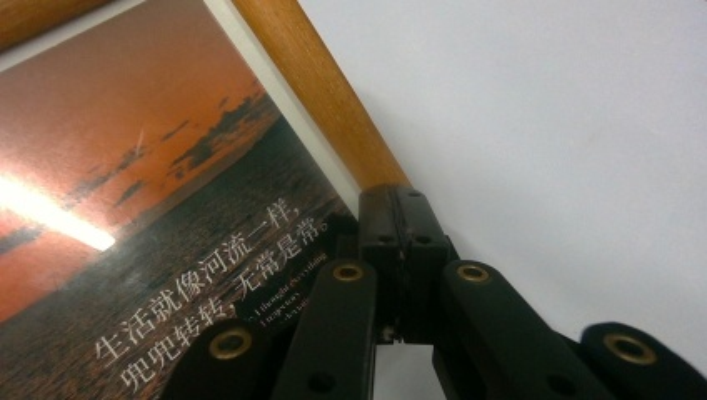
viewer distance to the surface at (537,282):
131mm
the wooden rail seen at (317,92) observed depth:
102mm
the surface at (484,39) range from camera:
184mm
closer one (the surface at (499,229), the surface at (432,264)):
the surface at (432,264)
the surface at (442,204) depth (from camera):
143mm
